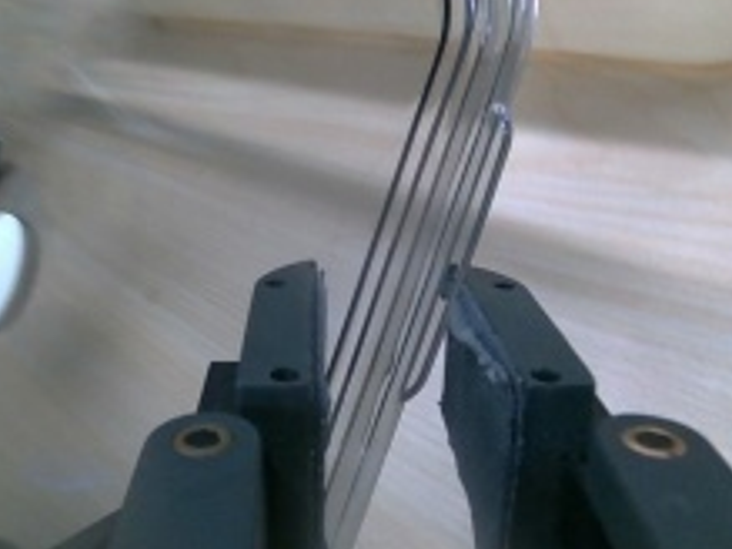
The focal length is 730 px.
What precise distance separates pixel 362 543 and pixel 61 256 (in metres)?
0.18

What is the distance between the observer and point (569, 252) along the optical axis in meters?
0.17

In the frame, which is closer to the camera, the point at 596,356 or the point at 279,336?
the point at 279,336

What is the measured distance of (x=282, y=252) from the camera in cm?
20.9

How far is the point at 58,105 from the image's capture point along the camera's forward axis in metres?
0.33

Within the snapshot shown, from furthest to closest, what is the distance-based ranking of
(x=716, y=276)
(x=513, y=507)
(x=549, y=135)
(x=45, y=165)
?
1. (x=45, y=165)
2. (x=549, y=135)
3. (x=716, y=276)
4. (x=513, y=507)

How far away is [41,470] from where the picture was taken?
8.50 inches

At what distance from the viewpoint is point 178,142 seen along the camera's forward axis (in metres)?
0.27

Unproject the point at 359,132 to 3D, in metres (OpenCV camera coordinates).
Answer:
(-0.002, -0.043, 0.220)

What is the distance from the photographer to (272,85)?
25.5cm

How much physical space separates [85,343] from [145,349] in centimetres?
3.1

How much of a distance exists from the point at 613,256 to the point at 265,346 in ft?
0.34

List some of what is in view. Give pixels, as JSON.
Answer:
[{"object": "clear tray", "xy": [482, 51]}]

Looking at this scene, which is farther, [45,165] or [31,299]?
[45,165]

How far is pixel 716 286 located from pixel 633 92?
0.192 ft

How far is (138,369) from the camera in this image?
0.22 m

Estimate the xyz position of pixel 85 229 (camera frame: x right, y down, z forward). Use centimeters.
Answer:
(-10.8, -1.7, 27.1)

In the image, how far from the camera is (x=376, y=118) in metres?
0.22
